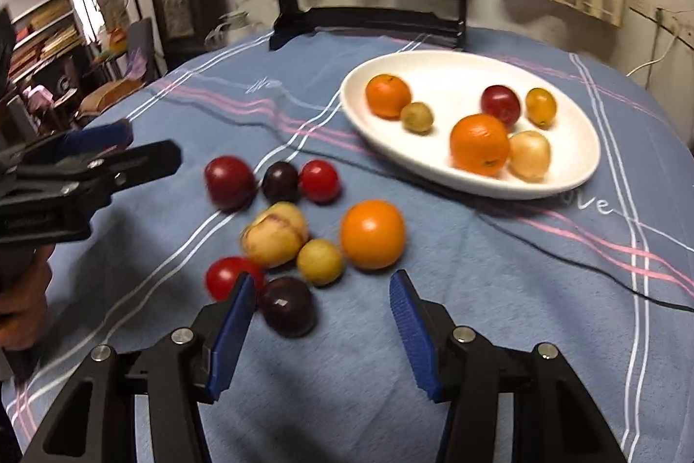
**Question:** Suppose the large red plum at (229, 182) and the dark plum at (289, 306) were aligned directly in front of the lens, one behind the other. Which would hide the other, the large red plum at (229, 182) or the dark plum at (289, 306)?
**Answer:** the dark plum

**Question:** With only the camera's flash as light, would the dark plum at (289, 306) receive more flash light than the large red plum at (229, 182)?
**Answer:** yes

